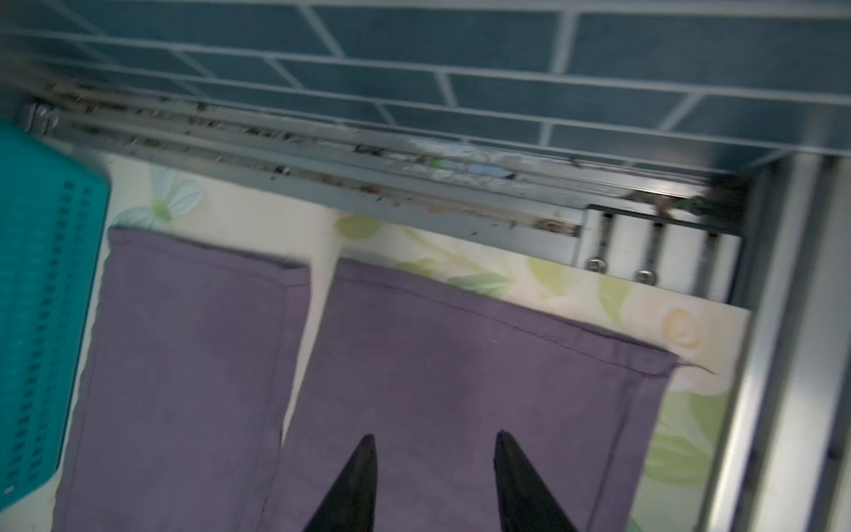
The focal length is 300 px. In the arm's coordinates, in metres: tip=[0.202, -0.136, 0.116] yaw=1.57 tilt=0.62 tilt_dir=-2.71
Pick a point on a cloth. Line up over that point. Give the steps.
Cloth: pixel (439, 366)
Going straight down, the gripper lands at: (475, 371)
Offset right in the image: about -0.025 m
Offset up in the image: about 0.002 m
Image right, in the arm's axes = (cos(yaw), sin(yaw)) = (cos(1.57), sin(1.57)) = (0.001, 1.000)
Image up, in the arm's axes = (-sin(yaw), cos(yaw)) = (-1.000, 0.001)
Move = offset right * image right + offset up * image up = -0.025 * (0.001, 1.000) + 0.002 * (-1.000, 0.001) = (-0.002, -0.025) m
Target = tip + move = (0.202, -0.136) + (-0.002, -0.025) = (0.200, -0.161) m
Distance to move = sqrt((-0.002)^2 + (-0.025)^2) = 0.025 m
Lined up before the move (within 0.02 m)? 0.025 >= 0.02, so no
